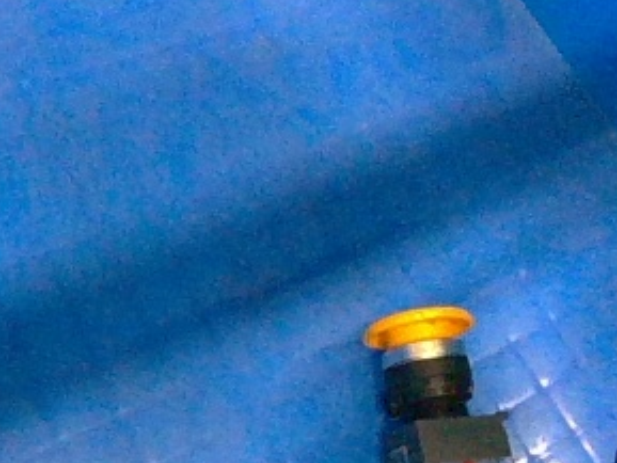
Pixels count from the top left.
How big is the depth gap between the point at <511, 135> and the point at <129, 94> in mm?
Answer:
Approx. 68mm.
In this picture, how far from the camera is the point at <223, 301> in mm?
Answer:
Approx. 307mm.
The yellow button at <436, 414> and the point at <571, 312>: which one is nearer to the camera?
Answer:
The yellow button at <436, 414>.
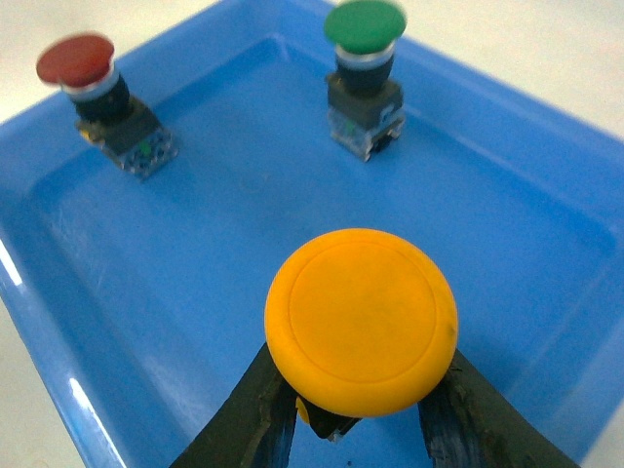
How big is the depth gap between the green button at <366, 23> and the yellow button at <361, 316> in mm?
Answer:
Approx. 101mm.
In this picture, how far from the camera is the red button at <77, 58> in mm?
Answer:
Approx. 190mm.
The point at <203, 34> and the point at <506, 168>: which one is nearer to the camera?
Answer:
The point at <506, 168>.
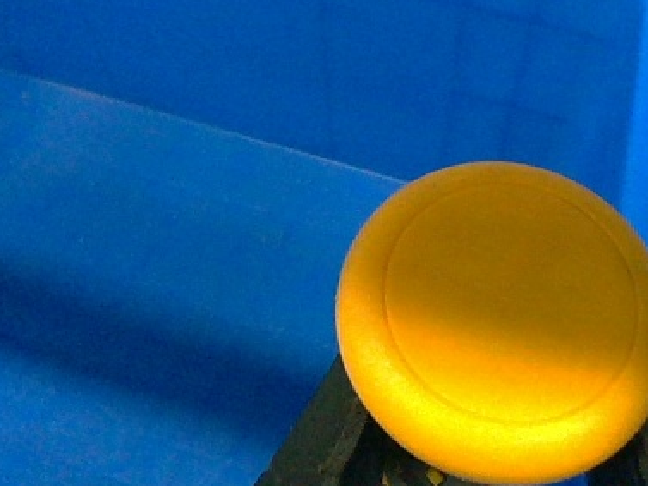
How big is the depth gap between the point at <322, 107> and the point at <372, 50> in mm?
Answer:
Approx. 50mm.
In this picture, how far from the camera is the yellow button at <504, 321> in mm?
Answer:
Approx. 71mm.
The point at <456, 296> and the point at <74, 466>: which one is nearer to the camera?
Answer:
The point at <456, 296>.
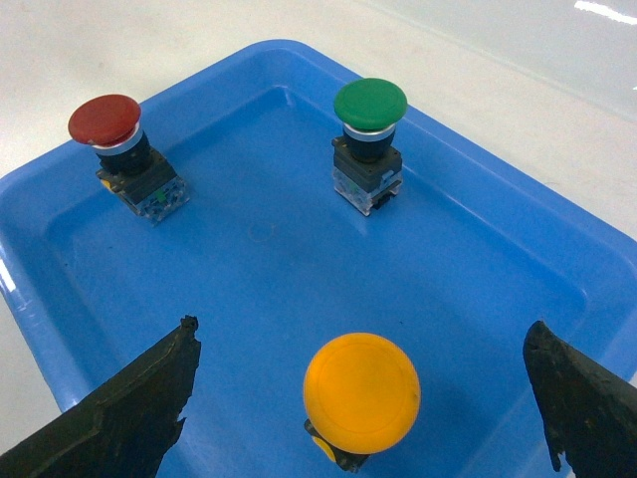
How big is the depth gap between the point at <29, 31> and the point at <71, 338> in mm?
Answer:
Approx. 219mm.
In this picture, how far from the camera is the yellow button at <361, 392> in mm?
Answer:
Approx. 127mm.
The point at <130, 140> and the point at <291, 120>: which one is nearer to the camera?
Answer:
The point at <130, 140>.
